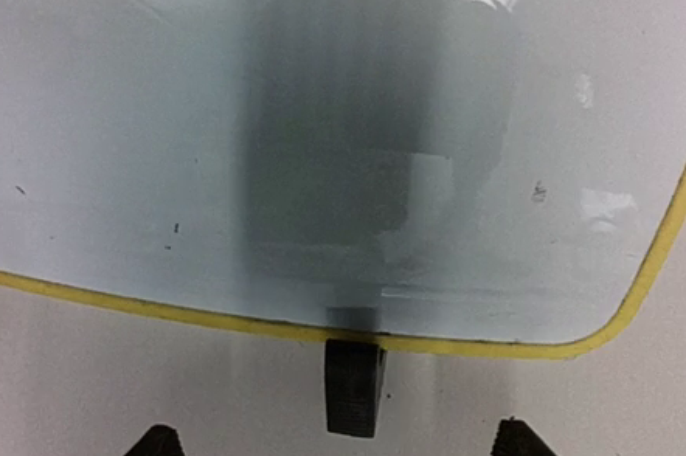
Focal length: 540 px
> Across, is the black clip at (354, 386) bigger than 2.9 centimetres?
no
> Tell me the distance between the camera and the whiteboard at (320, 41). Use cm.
9.4
